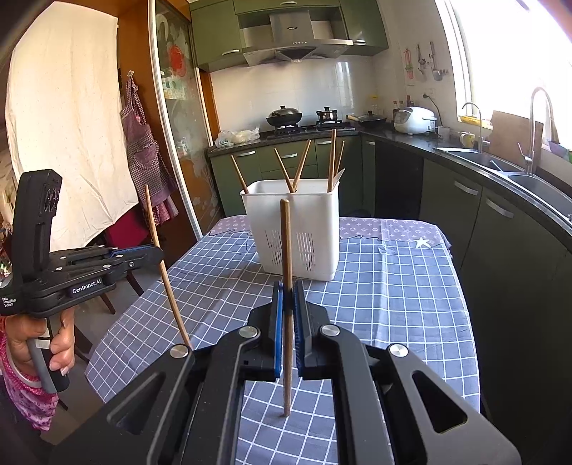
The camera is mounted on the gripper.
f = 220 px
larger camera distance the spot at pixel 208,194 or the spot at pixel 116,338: spot at pixel 208,194
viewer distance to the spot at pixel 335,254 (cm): 33.6
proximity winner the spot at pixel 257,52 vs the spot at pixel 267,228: spot at pixel 267,228
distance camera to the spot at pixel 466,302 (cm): 65.6
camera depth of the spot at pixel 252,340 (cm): 7.3
